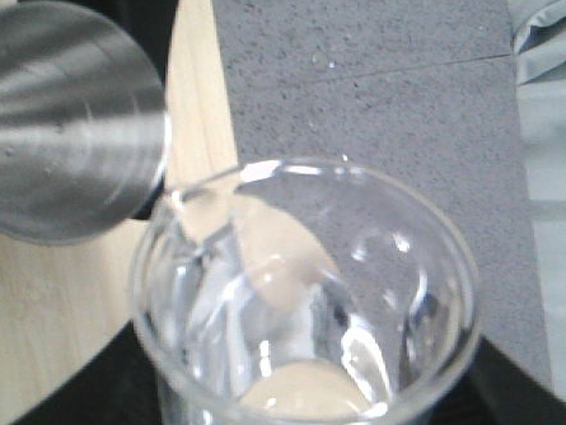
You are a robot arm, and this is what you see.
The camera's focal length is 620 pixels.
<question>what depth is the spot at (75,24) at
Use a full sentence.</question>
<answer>Relative to the camera, the spot at (75,24) sits at a depth of 4.7 inches.</answer>
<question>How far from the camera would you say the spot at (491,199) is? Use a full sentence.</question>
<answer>Measured from the camera, the spot at (491,199) is 19.7 inches away.</answer>
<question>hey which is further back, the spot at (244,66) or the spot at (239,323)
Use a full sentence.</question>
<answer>When the spot at (244,66) and the spot at (239,323) are compared by camera distance, the farther is the spot at (244,66).</answer>
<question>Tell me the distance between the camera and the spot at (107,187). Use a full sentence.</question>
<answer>The range from the camera to the spot at (107,187) is 5.1 inches.</answer>
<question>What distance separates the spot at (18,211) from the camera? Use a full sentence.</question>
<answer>The spot at (18,211) appears at a camera distance of 4.9 inches.</answer>
